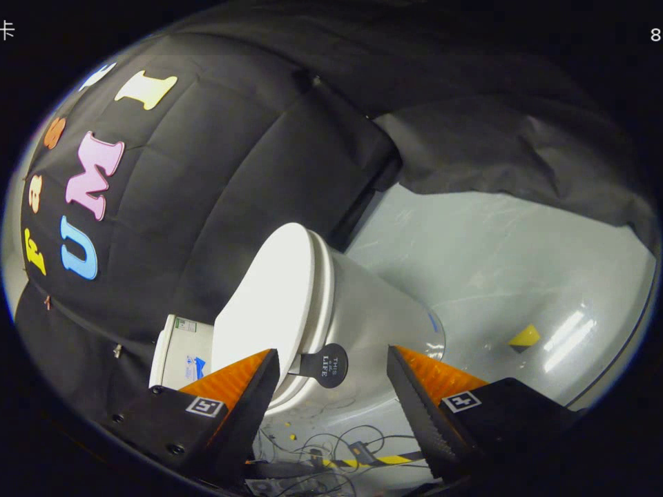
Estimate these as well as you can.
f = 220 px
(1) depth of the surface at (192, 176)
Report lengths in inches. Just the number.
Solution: 27.2
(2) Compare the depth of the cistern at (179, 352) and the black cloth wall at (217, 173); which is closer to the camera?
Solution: cistern
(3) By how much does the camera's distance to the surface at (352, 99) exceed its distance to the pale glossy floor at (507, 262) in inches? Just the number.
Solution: 12.0
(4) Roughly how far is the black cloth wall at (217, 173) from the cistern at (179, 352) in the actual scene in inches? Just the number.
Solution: 28.5
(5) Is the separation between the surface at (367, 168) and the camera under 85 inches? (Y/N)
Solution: Y
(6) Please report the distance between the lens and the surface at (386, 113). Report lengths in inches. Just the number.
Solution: 29.3
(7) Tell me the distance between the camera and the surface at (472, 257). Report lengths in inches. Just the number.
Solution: 21.8
